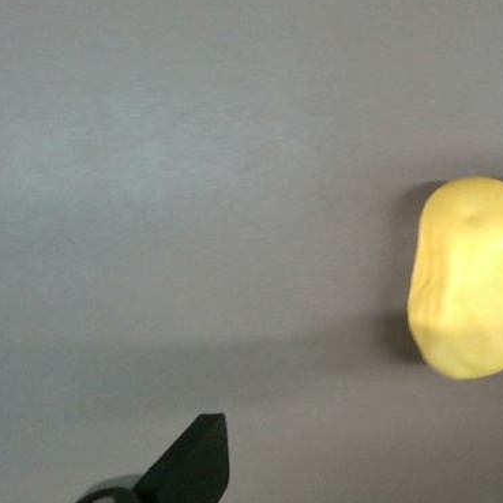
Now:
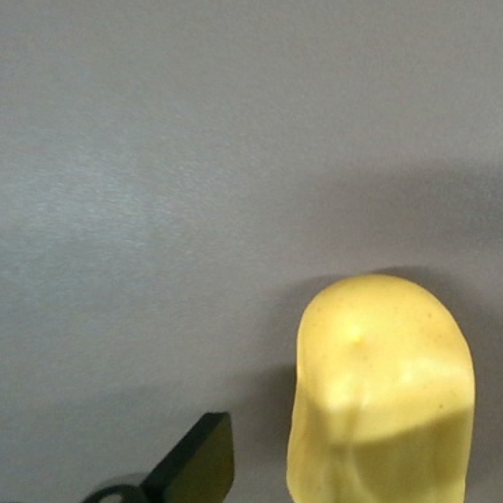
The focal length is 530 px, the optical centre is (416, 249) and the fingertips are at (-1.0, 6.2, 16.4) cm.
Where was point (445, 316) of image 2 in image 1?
out of view
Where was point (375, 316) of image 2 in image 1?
[484, 201]
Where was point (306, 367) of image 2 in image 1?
[430, 235]
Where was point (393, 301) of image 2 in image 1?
[495, 192]
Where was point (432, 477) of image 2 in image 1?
out of view
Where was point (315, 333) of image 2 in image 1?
[440, 211]
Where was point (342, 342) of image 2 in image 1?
[461, 216]
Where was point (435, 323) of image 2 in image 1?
out of view
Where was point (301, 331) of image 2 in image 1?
[425, 213]
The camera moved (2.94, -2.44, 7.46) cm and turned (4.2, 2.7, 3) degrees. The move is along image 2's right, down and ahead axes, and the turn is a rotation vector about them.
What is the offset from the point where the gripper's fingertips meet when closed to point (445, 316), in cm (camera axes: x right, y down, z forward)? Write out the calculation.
Match in image 1: out of view, so can't triangulate
Estimated depth ≈ 16.8 cm
Right of the camera = (x − centre x) × depth / focal length = (445 − 416) × 16.8 / 530 = 0.9 cm
Down from the camera = (y − centre y) × depth / focal length = (316 − 249) × 16.8 / 530 = 2.1 cm
Offset = (right, down, depth) − fingertips = (0.9, 2.1, 16.8) − (-1.0, 6.2, 16.4) = (1.9, -4.1, 0.4) cm
Between the fingers? no
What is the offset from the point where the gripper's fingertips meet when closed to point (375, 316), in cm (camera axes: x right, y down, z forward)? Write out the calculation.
Match in image 1: (484, 201)
Lens distortion: small
Without the rotation = (484, 201) rotated by (-4.2, -2.7, -3) degrees = (457, 237)
Shift in x = 457 − 375 = 82 px
Pixels from centre = 457 − 416 = 41 px
Depth = (focal length × move right − pixels from centre × move ahead) / shift = (530 × 2.94 − 41 × 7.46) / 82 = (1558.2 − 305.86) / 82 = 1252.34 / 82 = 15.3 cm
Right of the camera = (x − centre x) × depth / focal length = (375 − 416) × 15.3 / 530 = -1.2 cm
Down from the camera = (y − centre y) × depth / focal length = (316 − 249) × 15.3 / 530 = 1.9 cm
Offset = (right, down, depth) − fingertips = (-1.2, 1.9, 15.3) − (-1.0, 6.2, 16.4) = (-0.2, -4.3, -1.1) cm
Between the fingers? no
